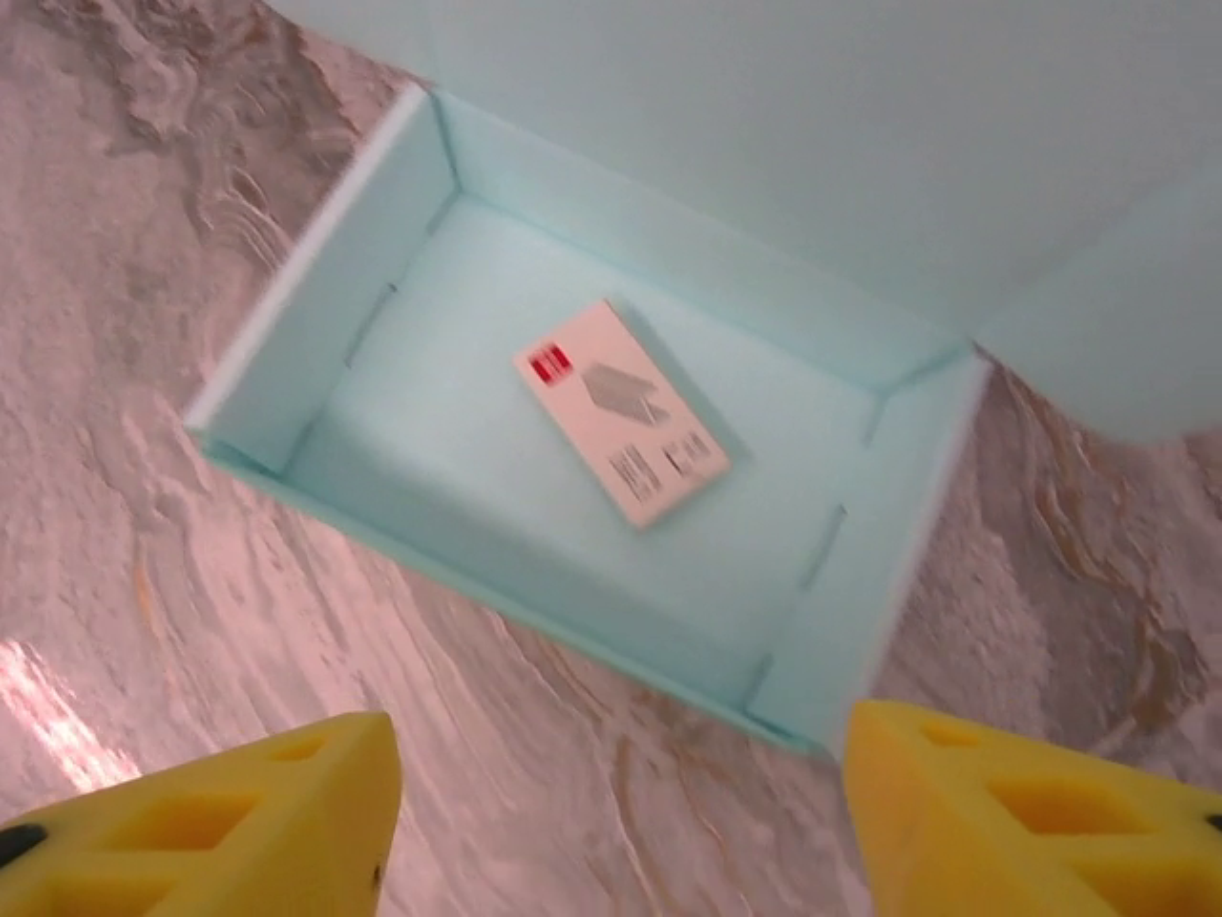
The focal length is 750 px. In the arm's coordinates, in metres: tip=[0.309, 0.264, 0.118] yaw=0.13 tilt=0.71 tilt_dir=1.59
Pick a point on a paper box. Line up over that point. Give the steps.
Paper box: at (573, 516)
Where the gripper would land: (584, 703)
Error right in the picture ≈ -0.003 m
Error up in the picture ≈ 0.049 m
Picture right, in the arm's axes = (cos(yaw), sin(yaw)) = (cos(0.13), sin(0.13)) = (0.992, 0.130)
Picture up, in the arm's axes = (-sin(yaw), cos(yaw)) = (-0.130, 0.992)
Move = error right × picture right + error up × picture up = -0.003 × (0.992, 0.130) + 0.049 × (-0.130, 0.992) = (-0.009, 0.048) m
New position = tip + move = (0.309, 0.264) + (-0.009, 0.048) = (0.300, 0.312) m
Length of the move = √((-0.009)² + 0.048²) = 0.049 m
Lined up before the move (within 0.02 m)? 0.049 ≥ 0.02, so no
